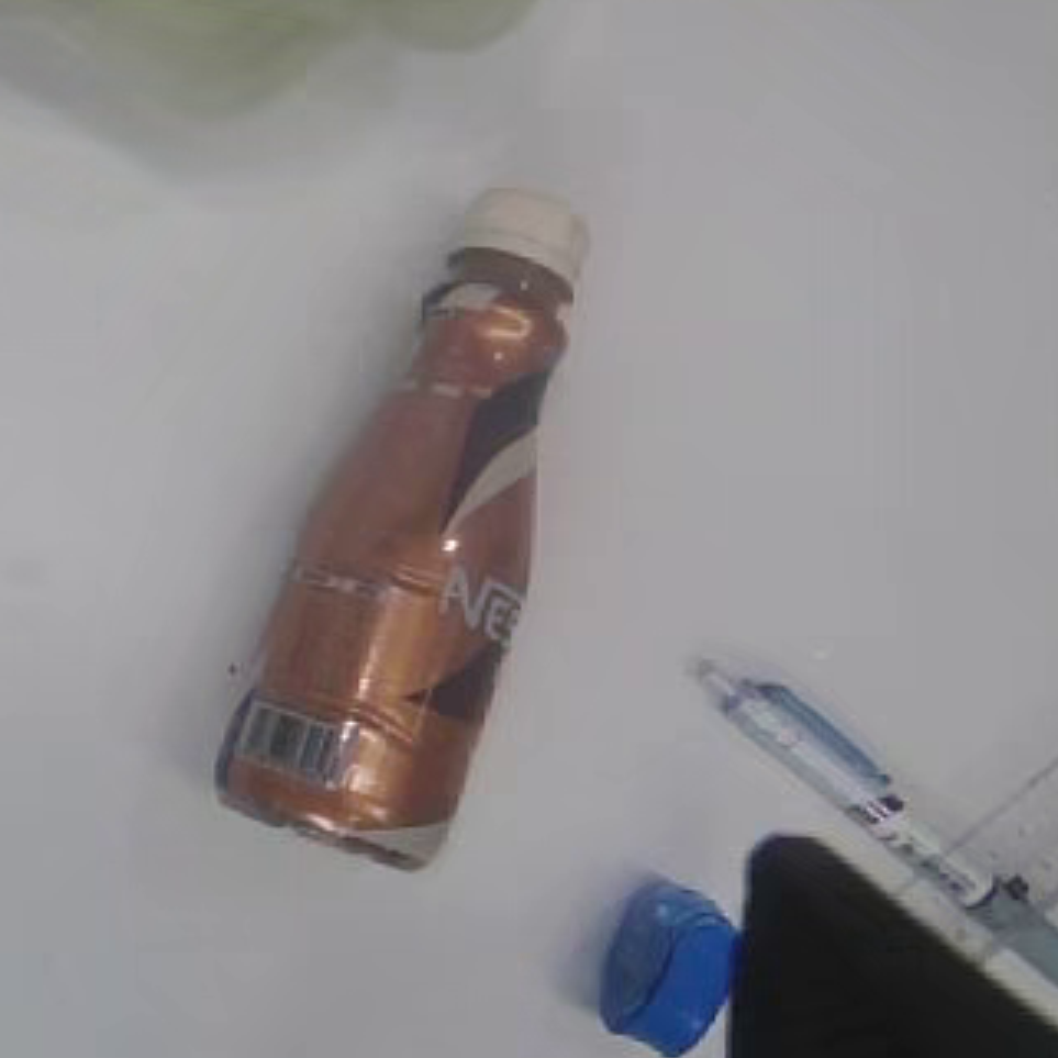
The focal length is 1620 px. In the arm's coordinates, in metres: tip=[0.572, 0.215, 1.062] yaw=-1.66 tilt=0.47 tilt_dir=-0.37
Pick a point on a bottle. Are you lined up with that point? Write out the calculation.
Bottle: at (403, 588)
Where the gripper would land: (159, 746)
Offset right in the image ≈ 0.052 m
Offset up in the image ≈ 0.039 m
Image right, in the arm's axes = (cos(yaw), sin(yaw)) = (cos(-1.66), sin(-1.66)) = (-0.089, -0.996)
Image up, in the arm's axes = (-sin(yaw), cos(yaw)) = (0.996, -0.089)
Move = offset right · image right + offset up · image up = 0.052 · (-0.089, -0.996) + 0.039 · (0.996, -0.089) = (0.034, -0.055) m
Goal = tip + move = (0.572, 0.215) + (0.034, -0.055) = (0.606, 0.160) m
Length of the move = √(0.034² + (-0.055)²) = 0.065 m
Lined up (within 0.02 m)? 0.065 ≥ 0.02, so no
